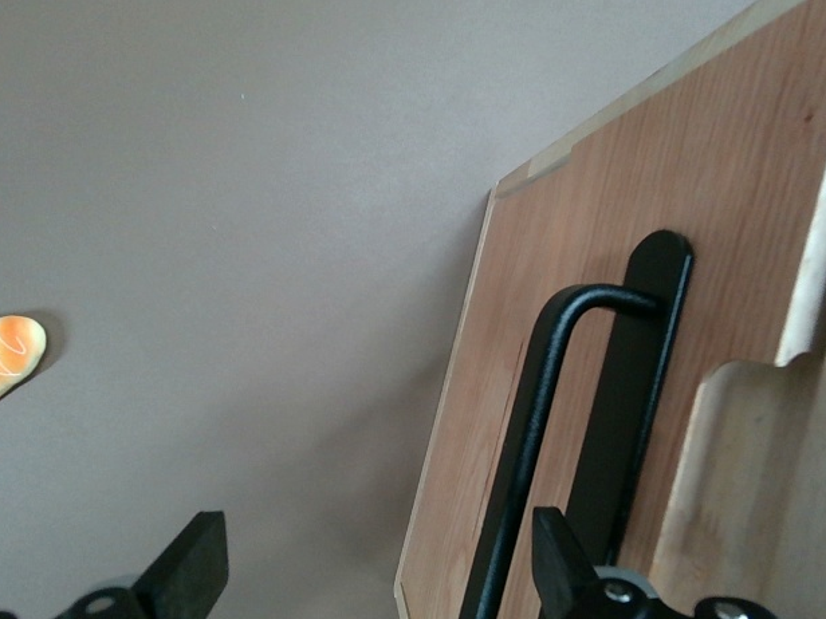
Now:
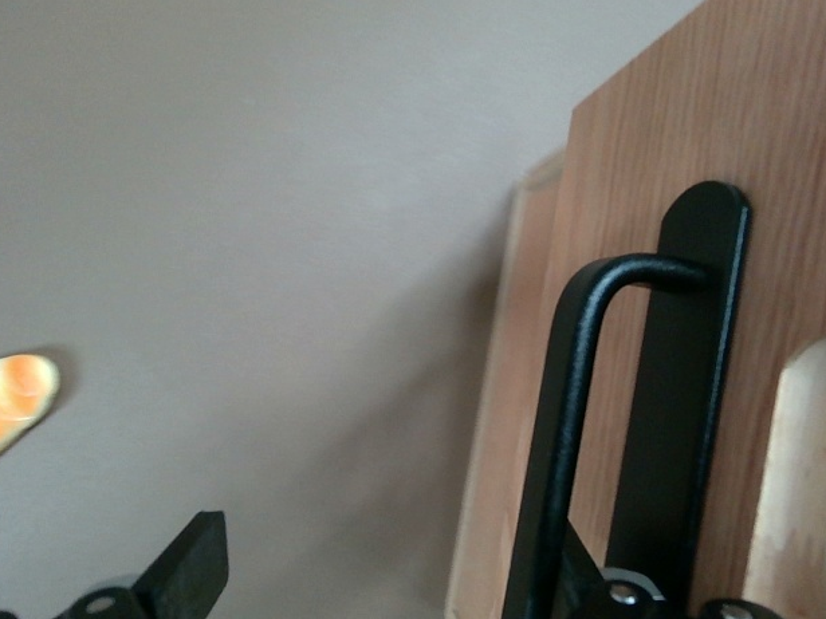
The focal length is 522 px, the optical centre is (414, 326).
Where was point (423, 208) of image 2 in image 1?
[400, 207]
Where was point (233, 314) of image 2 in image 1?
[216, 293]
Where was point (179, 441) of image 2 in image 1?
[156, 407]
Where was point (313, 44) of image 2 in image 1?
[307, 47]
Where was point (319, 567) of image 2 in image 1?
[280, 535]
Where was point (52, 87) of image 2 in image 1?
[61, 69]
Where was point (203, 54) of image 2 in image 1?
[204, 48]
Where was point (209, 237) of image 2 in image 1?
[198, 220]
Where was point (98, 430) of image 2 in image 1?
[81, 392]
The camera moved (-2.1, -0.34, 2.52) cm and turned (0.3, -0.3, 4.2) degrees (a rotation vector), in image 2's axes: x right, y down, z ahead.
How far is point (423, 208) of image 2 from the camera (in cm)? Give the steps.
Same point in image 1: (400, 207)
Lens distortion: small
With the camera's turn undone = (400, 207) rotated by (-0.3, 0.3, -4.2) degrees = (394, 211)
Disparity in x = 394 − 423 = -29 px
Pixels from centre = 394 − 414 = -20 px
Depth = (focal length × move right − pixels from centre × move ahead) ÷ disparity = (522 × (-2.1) − (-20) × 2.52) ÷ (-29) = (-1096.2 − (-50.4)) ÷ (-29) = -1045.8 ÷ (-29) = 36.1 cm
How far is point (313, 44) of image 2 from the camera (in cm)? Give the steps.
Same point in image 1: (307, 47)
Lens distortion: small
With the camera's turn undone = (307, 47) rotated by (-0.3, 0.3, -4.2) degrees = (290, 59)
Disparity in x = 290 − 313 = -23 px
Pixels from centre = 290 − 414 = -124 px
Depth = (focal length × move right − pixels from centre × move ahead) ÷ disparity = (522 × (-2.1) − (-124) × 2.52) ÷ (-23) = (-1096.2 − (-312.48)) ÷ (-23) = -783.72 ÷ (-23) = 34.1 cm
